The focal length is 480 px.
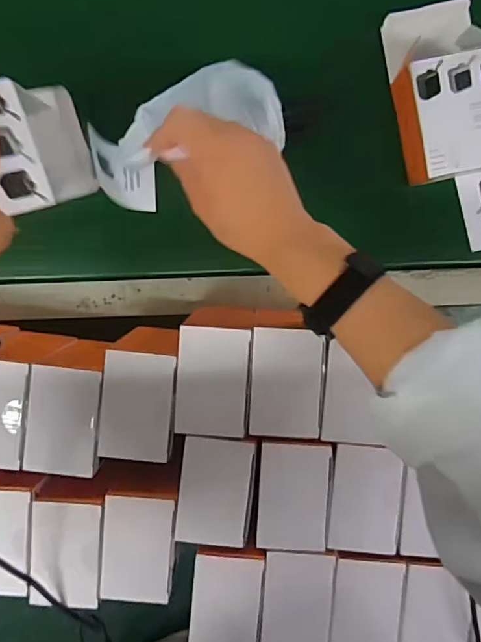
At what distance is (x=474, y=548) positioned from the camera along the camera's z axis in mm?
273

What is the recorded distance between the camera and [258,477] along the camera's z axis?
0.443 m

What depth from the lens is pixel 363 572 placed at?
0.449 metres

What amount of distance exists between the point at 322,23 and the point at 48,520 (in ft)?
1.967

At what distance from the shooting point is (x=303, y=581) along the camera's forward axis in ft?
1.484

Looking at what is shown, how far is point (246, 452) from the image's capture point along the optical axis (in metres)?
0.439

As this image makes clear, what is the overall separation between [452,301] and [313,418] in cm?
21.9

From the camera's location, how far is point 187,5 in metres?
0.552

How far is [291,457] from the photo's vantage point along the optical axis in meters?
0.439

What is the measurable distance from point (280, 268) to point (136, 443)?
0.212 m

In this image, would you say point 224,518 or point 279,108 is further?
point 224,518

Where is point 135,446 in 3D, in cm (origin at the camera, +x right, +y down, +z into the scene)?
(-9.2, 11.0, 44.2)

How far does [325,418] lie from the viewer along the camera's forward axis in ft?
1.410

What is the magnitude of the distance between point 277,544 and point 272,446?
0.090 metres

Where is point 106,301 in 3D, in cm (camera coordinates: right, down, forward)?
(-14.7, -2.3, 53.6)

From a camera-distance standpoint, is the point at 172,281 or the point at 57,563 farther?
the point at 172,281

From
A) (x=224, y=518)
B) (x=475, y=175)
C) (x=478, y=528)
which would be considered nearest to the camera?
(x=478, y=528)

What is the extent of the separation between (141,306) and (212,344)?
5.83 inches

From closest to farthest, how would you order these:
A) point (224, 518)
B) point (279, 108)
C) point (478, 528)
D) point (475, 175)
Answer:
point (478, 528), point (279, 108), point (224, 518), point (475, 175)

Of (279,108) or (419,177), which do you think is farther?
(419,177)

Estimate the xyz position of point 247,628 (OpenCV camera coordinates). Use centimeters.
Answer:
(0.8, 27.8, 46.1)

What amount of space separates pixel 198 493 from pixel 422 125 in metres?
0.403

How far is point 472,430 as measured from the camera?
27.4 cm
